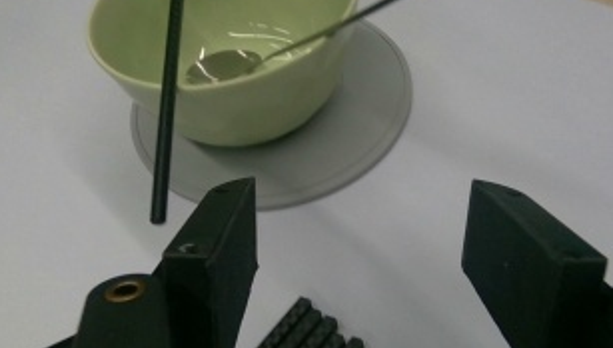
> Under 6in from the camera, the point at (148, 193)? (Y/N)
N
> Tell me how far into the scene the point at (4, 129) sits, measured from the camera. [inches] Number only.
10.4
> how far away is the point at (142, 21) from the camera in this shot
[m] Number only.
0.225
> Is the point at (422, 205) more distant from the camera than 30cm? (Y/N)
N
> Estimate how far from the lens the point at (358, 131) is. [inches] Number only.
8.9
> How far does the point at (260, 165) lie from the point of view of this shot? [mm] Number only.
219
